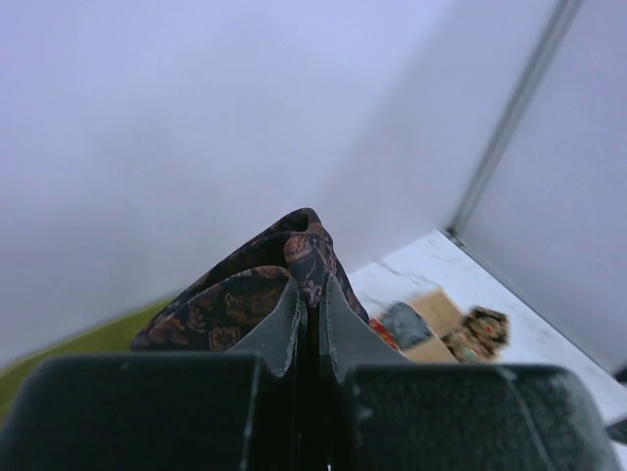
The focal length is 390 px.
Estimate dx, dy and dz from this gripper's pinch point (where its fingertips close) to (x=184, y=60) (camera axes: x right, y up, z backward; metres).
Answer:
(-0.115, 0.172, -0.183)

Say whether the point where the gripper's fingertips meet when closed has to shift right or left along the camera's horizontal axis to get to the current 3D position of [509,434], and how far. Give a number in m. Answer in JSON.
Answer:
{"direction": "right", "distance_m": 0.017}

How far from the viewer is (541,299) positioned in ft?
2.734

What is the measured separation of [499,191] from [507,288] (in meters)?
0.211

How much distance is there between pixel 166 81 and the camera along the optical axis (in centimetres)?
33.5

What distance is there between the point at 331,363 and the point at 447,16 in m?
0.543

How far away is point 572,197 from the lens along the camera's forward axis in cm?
71.2

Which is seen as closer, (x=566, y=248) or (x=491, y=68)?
(x=491, y=68)

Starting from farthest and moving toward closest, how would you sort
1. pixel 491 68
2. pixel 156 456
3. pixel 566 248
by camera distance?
pixel 566 248 → pixel 491 68 → pixel 156 456

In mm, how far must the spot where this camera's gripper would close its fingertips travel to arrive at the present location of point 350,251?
596

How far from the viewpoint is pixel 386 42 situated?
0.457 m

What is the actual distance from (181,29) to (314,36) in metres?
0.140

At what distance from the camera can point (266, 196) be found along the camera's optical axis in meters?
0.509

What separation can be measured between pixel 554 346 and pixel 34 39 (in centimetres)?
87.0

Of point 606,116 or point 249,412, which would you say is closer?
point 249,412

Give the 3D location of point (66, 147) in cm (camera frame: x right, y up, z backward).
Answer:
(-21.3, 7.5, -32.0)

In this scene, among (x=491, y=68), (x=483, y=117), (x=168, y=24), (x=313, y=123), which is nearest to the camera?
(x=168, y=24)

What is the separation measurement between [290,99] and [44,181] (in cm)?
25.1

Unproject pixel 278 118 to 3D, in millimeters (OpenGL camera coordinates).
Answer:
(-46, 134, -435)

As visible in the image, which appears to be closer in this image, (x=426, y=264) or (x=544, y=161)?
(x=544, y=161)

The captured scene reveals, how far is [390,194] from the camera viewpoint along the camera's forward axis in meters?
0.694

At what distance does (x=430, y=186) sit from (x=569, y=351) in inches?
16.15

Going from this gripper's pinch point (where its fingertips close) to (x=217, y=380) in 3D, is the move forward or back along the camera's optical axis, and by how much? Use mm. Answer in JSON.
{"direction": "back", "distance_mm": 117}

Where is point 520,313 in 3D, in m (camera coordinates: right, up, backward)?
(0.411, -0.156, -0.778)

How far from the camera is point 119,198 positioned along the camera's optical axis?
1.252 ft

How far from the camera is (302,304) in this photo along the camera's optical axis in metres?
0.111

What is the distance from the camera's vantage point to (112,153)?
347mm
